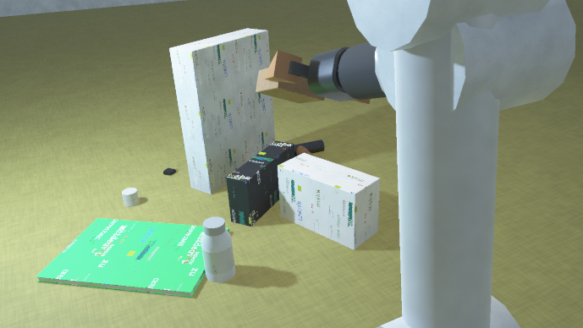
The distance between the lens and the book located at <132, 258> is 0.743 m.
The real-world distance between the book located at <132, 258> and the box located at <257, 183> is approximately 0.227 m.
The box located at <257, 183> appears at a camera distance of 0.819 m.
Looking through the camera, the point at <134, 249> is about 0.763 m away.
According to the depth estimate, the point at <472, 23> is 0.312 m from the camera.
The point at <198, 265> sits 0.720 m from the camera.
